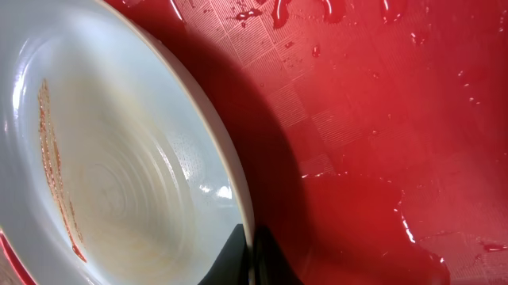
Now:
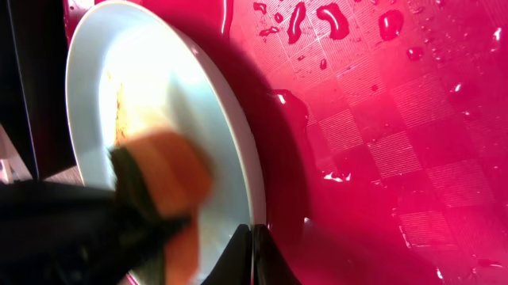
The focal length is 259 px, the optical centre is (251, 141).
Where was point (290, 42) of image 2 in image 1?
[276, 26]
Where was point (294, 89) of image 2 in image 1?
[282, 80]
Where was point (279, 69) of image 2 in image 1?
[263, 58]
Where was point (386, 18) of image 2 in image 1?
[385, 0]
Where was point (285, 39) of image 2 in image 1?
[269, 24]
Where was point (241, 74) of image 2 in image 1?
[213, 65]
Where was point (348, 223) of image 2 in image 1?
[348, 224]
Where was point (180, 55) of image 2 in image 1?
[130, 44]
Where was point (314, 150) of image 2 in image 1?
[307, 149]
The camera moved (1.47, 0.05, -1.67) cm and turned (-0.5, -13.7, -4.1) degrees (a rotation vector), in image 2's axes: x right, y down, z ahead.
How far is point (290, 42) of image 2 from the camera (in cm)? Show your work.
In image 1: (276, 26)
Lens distortion: small
Corrected for the turn = (276, 26) rotated by (0.5, 13.7, 4.1) degrees = (350, 21)
Parallax in x = 350 - 290 = 60 px
Pixels from centre = 350 - 251 = 99 px
Depth = (focal length · move right - pixels from centre · move ahead) / parallax = (259 · 1.47 - 99 · (-1.67)) / 60 = (380.73 - (-165.33)) / 60 = 546.06 / 60 = 9.1 cm
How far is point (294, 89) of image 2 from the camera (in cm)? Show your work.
In image 1: (282, 80)
Lens distortion: small
Corrected for the turn = (282, 80) rotated by (0.5, 13.7, 4.1) degrees = (353, 79)
Parallax in x = 353 - 294 = 59 px
Pixels from centre = 353 - 251 = 102 px
Depth = (focal length · move right - pixels from centre · move ahead) / parallax = (259 · 1.47 - 102 · (-1.67)) / 59 = (380.73 - (-170.34)) / 59 = 551.07 / 59 = 9.3 cm
